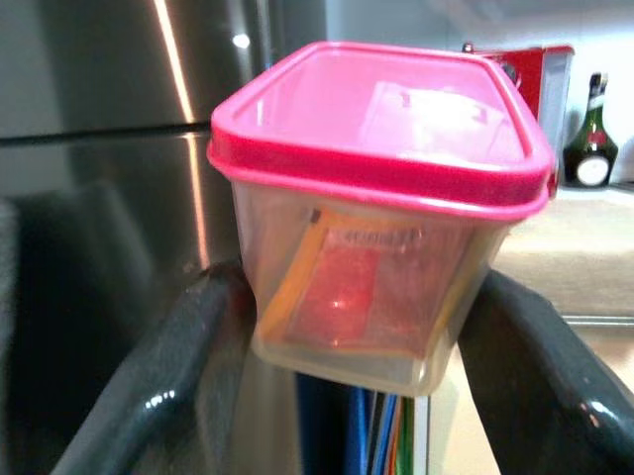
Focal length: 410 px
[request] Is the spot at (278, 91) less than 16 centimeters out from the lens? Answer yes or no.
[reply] Yes.
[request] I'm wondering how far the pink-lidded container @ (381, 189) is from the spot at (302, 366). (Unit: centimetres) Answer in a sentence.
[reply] The distance from the spot at (302, 366) to the pink-lidded container @ (381, 189) is 6.4 centimeters.
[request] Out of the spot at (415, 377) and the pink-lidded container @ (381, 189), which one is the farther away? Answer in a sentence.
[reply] Of the spot at (415, 377) and the pink-lidded container @ (381, 189), the camera is farther from the spot at (415, 377).
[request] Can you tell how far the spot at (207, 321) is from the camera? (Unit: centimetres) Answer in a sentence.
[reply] In this image, the depth of the spot at (207, 321) is roughly 6.8 centimeters.
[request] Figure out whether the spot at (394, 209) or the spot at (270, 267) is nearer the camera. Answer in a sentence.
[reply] Between the spot at (270, 267) and the spot at (394, 209), the one closer to the camera is the spot at (394, 209).
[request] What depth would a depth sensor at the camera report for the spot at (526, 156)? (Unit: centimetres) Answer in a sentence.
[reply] The spot at (526, 156) has a depth from the camera of 6.6 centimeters.
